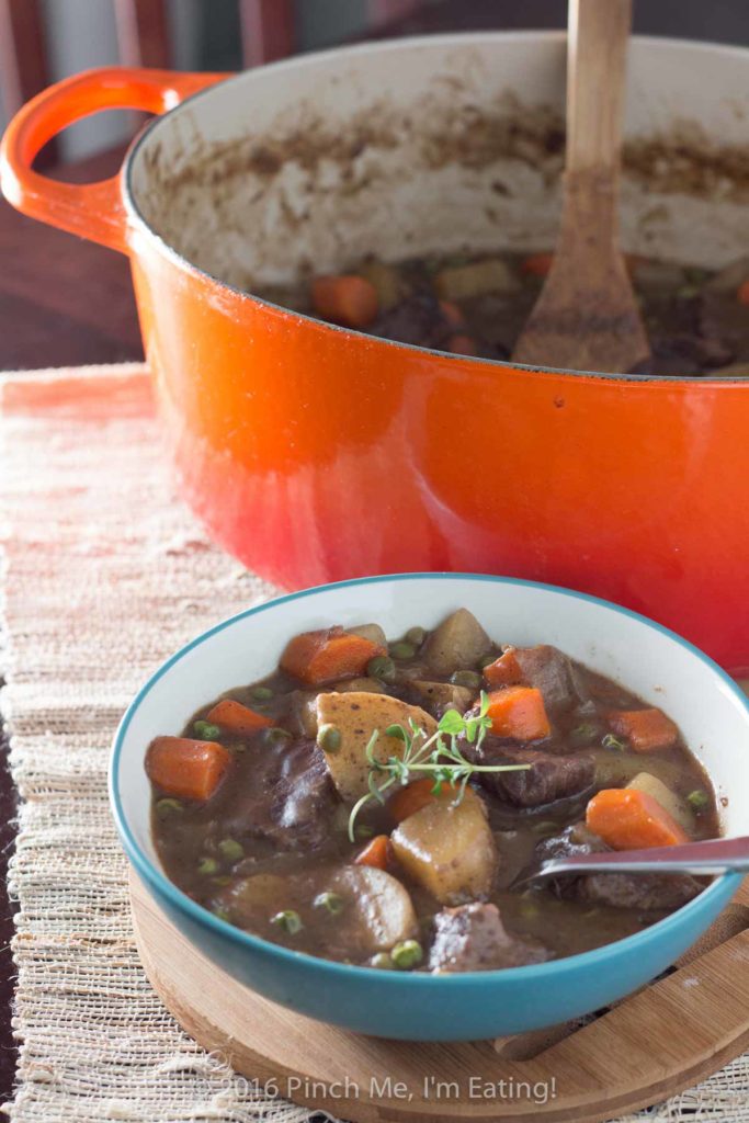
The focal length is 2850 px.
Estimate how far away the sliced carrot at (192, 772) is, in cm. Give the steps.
Edges: (145, 764), (228, 764)
Physical size ≈ 2.3 cm
Size in the image = 228 - 145 = 83 px
Distance from the camera = focal length × physical size / size in the image = 2850 × 2.3 / 83 = 79.0 cm
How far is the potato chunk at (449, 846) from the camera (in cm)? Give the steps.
Edges: (444, 791), (444, 904)
Physical size ≈ 3.0 cm
Size in the image = 904 - 791 = 113 px
Distance from the camera = focal length × physical size / size in the image = 2850 × 3.0 / 113 = 75.7 cm
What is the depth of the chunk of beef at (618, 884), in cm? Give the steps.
Edges: (541, 845), (679, 908)
Physical size ≈ 4.0 cm
Size in the image = √((679 - 541)² + (908 - 845)²) = 152 px
Distance from the camera = focal length × physical size / size in the image = 2850 × 4.0 / 152 = 75.0 cm
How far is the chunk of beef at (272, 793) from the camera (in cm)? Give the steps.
Edges: (222, 807), (335, 807)
Physical size ≈ 3.1 cm
Size in the image = 335 - 222 = 113 px
Distance from the camera = focal length × physical size / size in the image = 2850 × 3.1 / 113 = 78.2 cm
